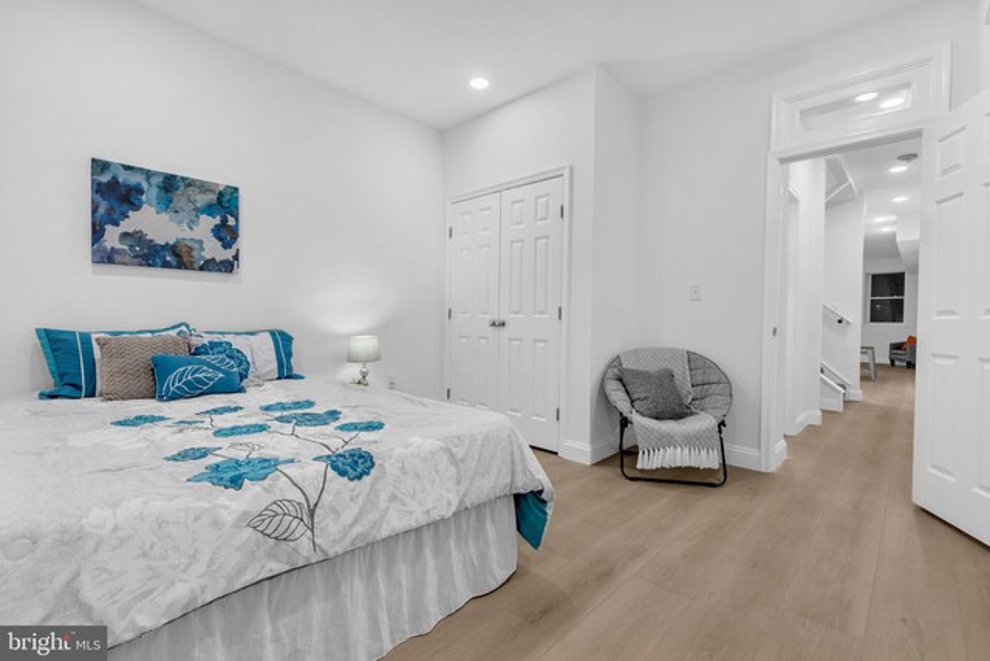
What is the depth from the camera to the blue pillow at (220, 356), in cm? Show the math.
Opposite edges: (193, 345), (249, 375)
Physical span across the line of sight ≈ 35.8 cm
Span in the image = sqrt((249 - 193)^2 + (375 - 345)^2) = 64 px
Focal length ≈ 460 px
Distance from the camera = focal length * physical span / span in the image = 460 * 35.8 / 64 = 257.3 cm
